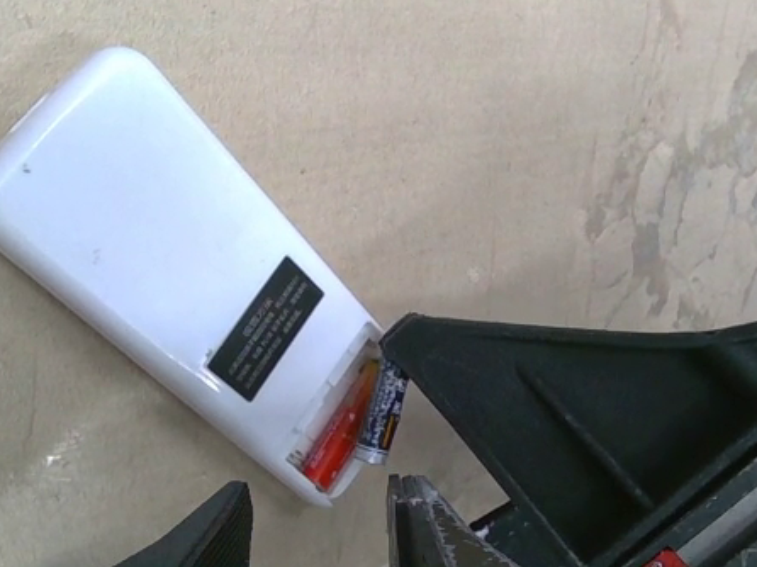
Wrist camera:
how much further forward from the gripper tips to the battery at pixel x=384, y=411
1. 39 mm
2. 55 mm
2.
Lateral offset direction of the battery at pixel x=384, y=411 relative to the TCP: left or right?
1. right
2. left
1.
